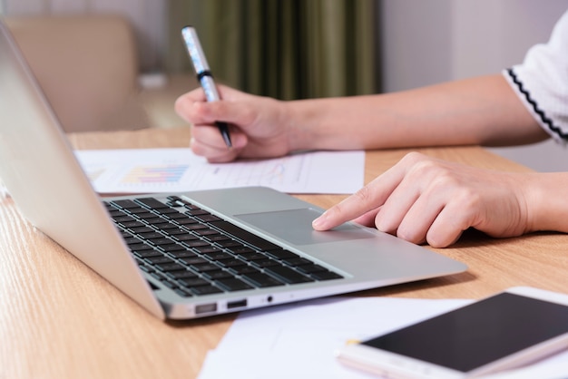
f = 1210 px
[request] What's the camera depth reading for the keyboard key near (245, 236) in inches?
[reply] Estimated at 33.1 inches.
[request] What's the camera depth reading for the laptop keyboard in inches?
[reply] Estimated at 31.7 inches.
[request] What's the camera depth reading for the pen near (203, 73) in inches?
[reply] Estimated at 47.8 inches.
